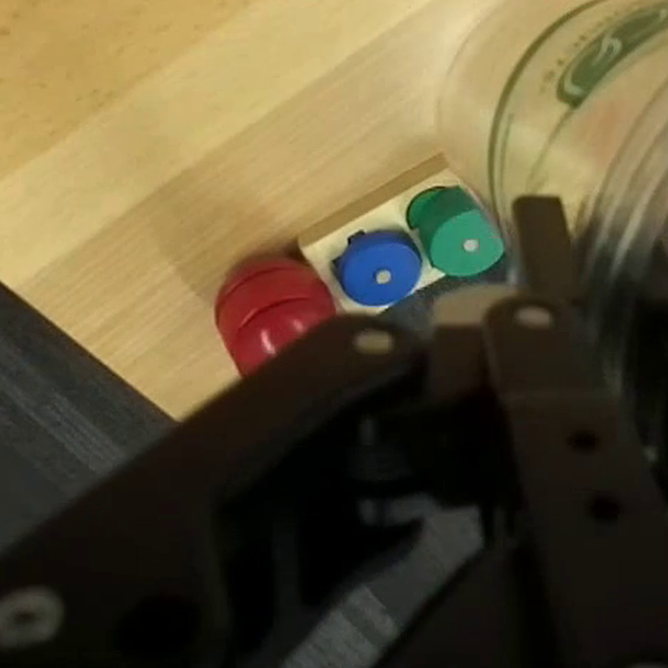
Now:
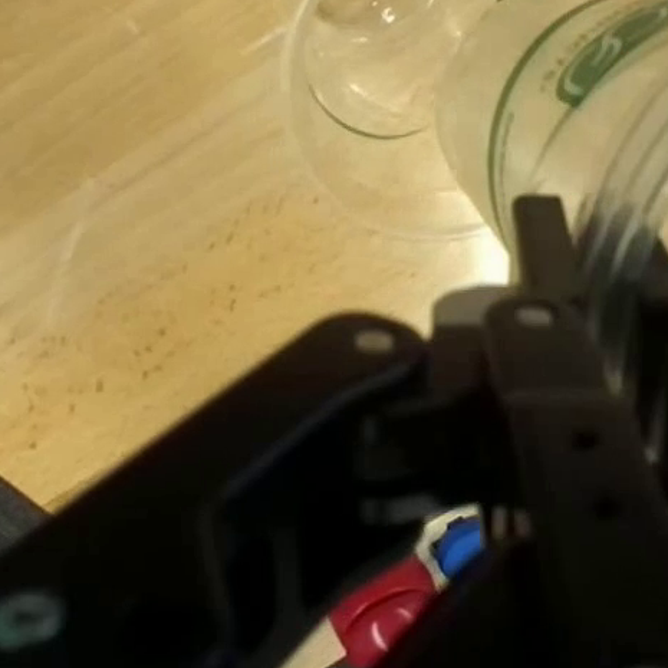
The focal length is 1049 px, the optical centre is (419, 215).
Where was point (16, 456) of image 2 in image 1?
out of view
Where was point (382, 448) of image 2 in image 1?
on the gripper
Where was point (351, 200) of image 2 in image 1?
out of view
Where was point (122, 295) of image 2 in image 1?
out of view
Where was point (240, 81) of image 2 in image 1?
out of view
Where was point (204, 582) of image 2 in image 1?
on the gripper
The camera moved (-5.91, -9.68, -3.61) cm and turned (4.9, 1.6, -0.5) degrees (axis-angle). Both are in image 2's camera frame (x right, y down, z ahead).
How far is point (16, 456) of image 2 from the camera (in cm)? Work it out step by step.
Match in image 1: out of view, so can't triangulate
Estimated depth ≈ 42.3 cm
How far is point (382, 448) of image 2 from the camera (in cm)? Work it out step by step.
Match in image 1: it moves with the camera, so can't triangulate
Estimated depth ≈ 12.0 cm
